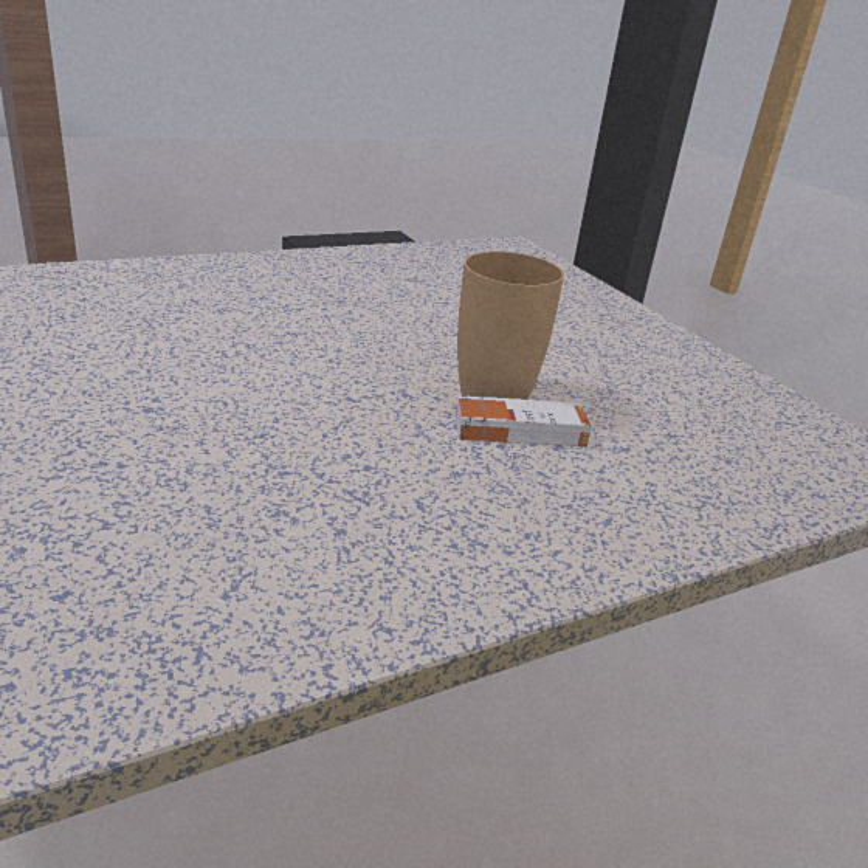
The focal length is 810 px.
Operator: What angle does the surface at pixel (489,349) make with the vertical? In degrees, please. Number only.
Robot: 4
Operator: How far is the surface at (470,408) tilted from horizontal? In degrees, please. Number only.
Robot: 1
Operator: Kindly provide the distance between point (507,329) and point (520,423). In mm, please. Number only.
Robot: 86
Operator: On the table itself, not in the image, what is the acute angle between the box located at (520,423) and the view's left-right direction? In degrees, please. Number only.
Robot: 4
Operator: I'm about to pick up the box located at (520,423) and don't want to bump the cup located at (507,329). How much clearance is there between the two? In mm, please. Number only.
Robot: 12
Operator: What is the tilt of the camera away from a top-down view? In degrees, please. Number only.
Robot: 60
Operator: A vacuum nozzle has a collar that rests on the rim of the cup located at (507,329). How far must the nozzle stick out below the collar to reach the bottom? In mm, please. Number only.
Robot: 130
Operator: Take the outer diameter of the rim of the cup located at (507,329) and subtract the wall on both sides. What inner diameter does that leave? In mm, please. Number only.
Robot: 89
